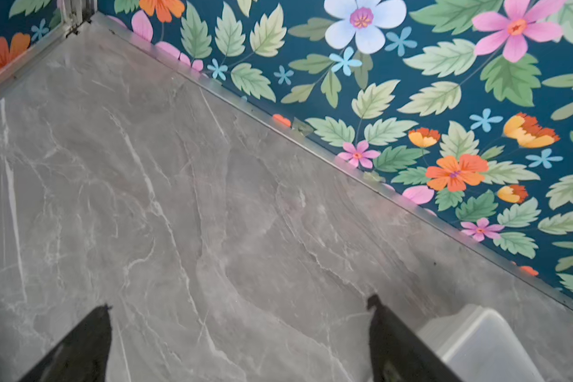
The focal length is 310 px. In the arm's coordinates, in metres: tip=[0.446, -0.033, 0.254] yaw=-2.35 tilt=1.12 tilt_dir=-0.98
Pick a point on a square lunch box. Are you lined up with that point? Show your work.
Square lunch box: pixel (489, 346)
Spot straight below the gripper: (144, 359)
Gap right in the picture ≈ 0.363 m
Gap up in the picture ≈ 0.013 m
Picture right, in the arm's axes = (cos(yaw), sin(yaw)) = (cos(-2.35), sin(-2.35)) = (-0.703, -0.711)
Picture up, in the arm's axes = (-sin(yaw), cos(yaw)) = (0.711, -0.703)
Move = gap right × picture right + gap up × picture up = 0.363 × (-0.703, -0.711) + 0.013 × (0.711, -0.703) = (-0.246, -0.267) m
Target = tip + move = (0.446, -0.033) + (-0.246, -0.267) = (0.200, -0.300) m
Distance to move = √((-0.246)² + (-0.267)²) = 0.363 m
Lined up (within 0.02 m)? 0.363 ≥ 0.02, so no
